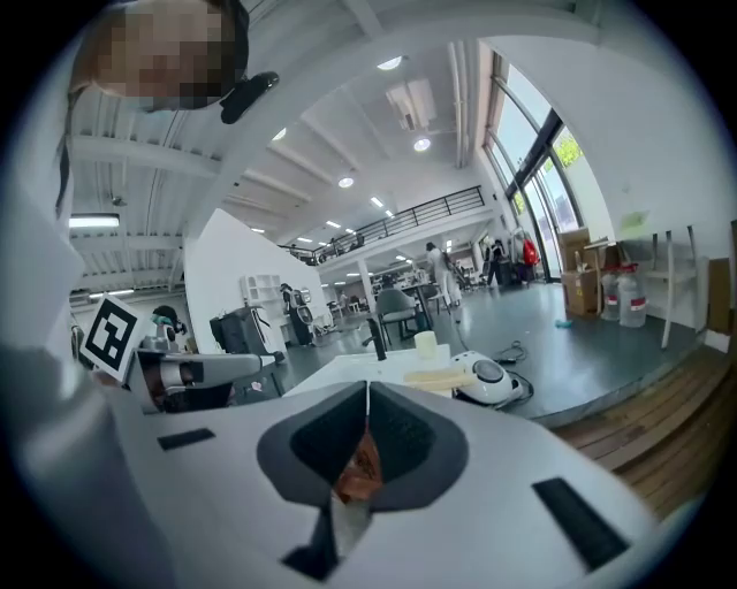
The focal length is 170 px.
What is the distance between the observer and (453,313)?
3.261 m

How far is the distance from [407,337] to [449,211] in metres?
5.446

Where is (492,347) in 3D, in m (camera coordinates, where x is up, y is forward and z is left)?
(-0.508, 1.450, -1.174)

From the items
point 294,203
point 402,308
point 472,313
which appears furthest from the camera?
point 294,203

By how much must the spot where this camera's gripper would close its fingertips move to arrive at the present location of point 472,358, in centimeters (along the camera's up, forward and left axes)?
(-33.4, 84.2, -63.1)

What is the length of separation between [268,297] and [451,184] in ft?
23.790

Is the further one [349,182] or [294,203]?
[294,203]

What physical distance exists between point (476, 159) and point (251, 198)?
29.800 feet

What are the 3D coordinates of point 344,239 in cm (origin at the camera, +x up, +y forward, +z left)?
(272.1, 807.0, 130.3)

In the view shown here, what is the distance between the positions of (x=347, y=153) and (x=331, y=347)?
6.618 metres

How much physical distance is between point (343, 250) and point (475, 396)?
7.902 meters

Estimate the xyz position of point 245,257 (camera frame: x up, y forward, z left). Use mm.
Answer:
(927, 3527, 2994)

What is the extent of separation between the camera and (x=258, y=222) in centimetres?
767.6

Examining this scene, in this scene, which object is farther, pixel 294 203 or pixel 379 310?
pixel 294 203

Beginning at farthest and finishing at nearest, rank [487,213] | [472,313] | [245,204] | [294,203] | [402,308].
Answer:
[294,203]
[245,204]
[487,213]
[472,313]
[402,308]

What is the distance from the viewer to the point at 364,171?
6611mm

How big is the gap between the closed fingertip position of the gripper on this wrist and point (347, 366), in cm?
77.0

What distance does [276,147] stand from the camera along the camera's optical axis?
4313mm

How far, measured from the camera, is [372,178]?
661.9 cm

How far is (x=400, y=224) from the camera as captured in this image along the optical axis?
6.765 metres

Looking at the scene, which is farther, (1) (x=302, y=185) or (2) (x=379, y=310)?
(1) (x=302, y=185)

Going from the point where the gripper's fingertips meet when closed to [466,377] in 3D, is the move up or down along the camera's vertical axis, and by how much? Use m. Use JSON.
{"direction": "down", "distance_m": 0.177}

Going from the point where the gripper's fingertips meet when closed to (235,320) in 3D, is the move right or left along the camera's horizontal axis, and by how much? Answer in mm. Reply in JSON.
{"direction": "left", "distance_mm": 2015}

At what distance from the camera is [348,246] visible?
8133mm

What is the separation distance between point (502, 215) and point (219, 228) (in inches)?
294.76

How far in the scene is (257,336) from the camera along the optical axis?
237.0cm

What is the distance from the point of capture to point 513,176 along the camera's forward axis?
3.236 meters
